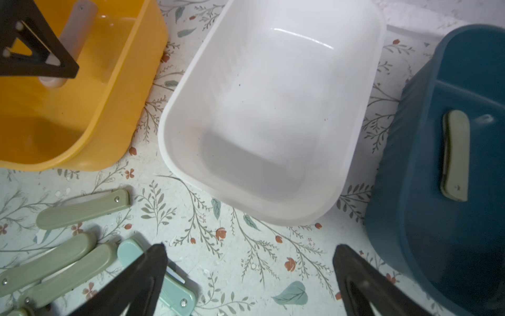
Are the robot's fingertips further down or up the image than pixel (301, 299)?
In the image, the robot's fingertips appear further up.
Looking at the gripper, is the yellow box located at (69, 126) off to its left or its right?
From what I can see, left.
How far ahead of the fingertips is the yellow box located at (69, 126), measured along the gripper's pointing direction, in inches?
Roughly 6 inches ahead of the tips.
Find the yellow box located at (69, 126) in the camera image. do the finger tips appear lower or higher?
The finger tips are lower in the camera image.
